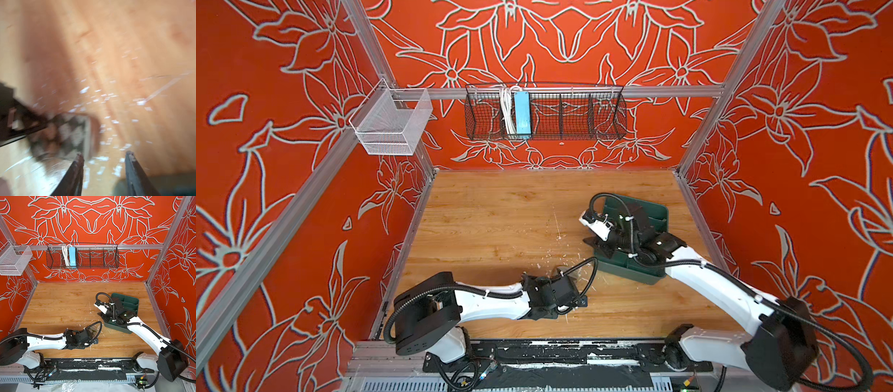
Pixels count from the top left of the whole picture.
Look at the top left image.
Q1. What lateral offset separates the sock at (69,136) from the gripper's fingertips? Reply in plain English.
A1. Centering the tool tip on the sock at (69,136) calls for a sideways translation of 7.2 centimetres left.

Q2. Distance the end effector must still advance to come level with the sock at (69,136)? Reply in plain English.
A2. The forward distance from the fingertips along the gripper's axis to the sock at (69,136) is 10.4 centimetres.

